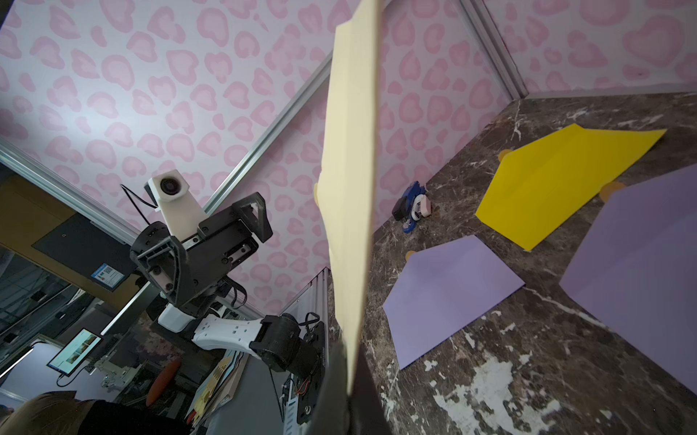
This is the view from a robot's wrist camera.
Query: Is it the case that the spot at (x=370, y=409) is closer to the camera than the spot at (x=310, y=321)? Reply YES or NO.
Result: YES.
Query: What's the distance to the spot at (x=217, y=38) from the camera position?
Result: ~57.4 cm.
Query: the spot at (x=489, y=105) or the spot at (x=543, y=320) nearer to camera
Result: The spot at (x=543, y=320).
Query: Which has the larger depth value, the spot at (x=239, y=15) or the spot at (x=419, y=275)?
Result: The spot at (x=239, y=15).
